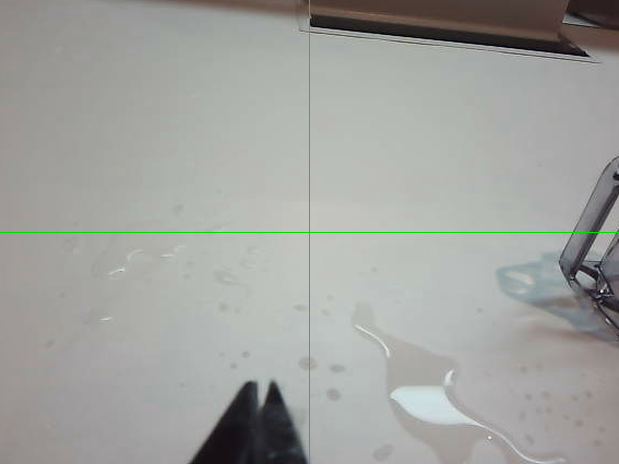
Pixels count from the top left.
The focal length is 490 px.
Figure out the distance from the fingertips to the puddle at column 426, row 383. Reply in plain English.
16.5 centimeters away.
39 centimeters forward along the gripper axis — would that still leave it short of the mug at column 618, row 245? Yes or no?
no
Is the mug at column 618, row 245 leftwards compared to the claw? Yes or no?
no
